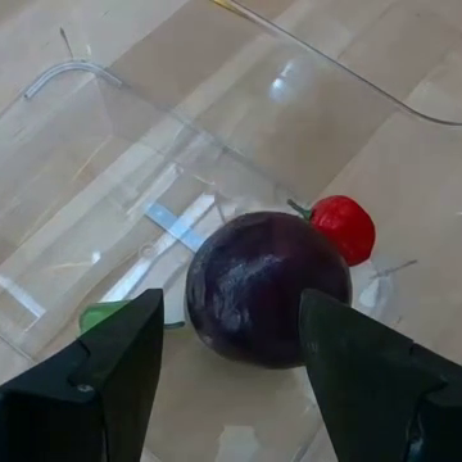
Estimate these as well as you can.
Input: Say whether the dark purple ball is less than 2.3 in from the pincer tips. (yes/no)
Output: Yes
